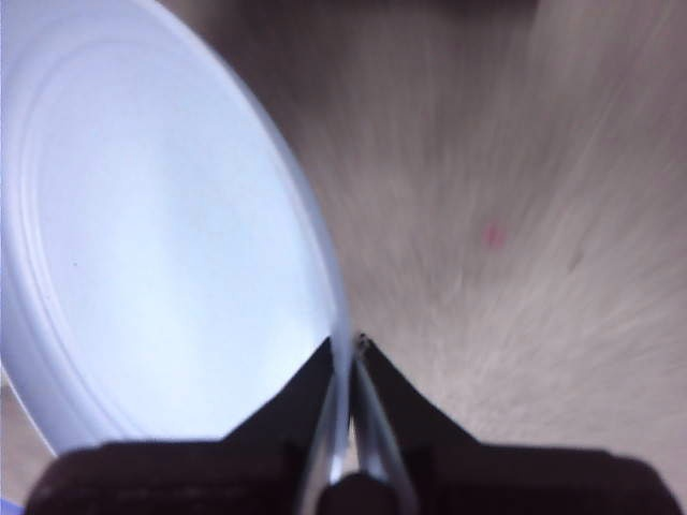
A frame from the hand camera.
Please report the distance between the lens and point (x=390, y=284). 9.8 in
Please report the distance between the lens and point (x=193, y=114). 5.8 in
Now find how far point (x=537, y=223) is from point (x=301, y=18). 6.0 in
Which one is closer up, point (x=385, y=481) or point (x=301, y=18)? Point (x=385, y=481)
